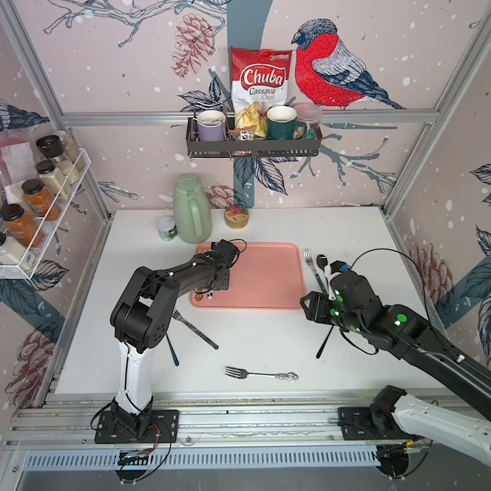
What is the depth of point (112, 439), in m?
0.72
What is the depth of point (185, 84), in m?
0.90
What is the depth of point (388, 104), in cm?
95.6
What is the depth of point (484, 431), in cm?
49.3
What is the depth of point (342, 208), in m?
1.27
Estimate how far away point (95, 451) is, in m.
0.71
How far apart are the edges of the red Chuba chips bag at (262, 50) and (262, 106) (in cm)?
13.8
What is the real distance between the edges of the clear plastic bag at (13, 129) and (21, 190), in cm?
14.7
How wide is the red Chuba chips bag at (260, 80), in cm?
17.2
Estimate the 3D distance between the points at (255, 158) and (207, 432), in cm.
88.9
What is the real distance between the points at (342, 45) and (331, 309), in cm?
72.1
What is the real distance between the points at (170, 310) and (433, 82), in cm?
99.6
